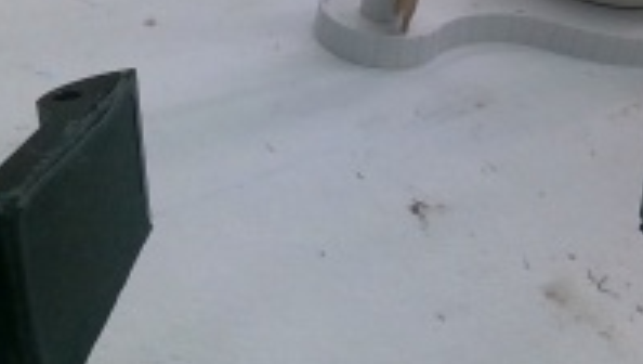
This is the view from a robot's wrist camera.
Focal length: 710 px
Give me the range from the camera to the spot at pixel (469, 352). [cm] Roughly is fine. about 19 centimetres
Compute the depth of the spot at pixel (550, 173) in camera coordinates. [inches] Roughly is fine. about 10 inches
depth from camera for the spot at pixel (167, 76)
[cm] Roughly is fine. about 28 centimetres
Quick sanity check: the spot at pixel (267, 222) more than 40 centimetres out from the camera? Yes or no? no
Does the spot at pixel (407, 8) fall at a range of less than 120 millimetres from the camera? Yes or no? no
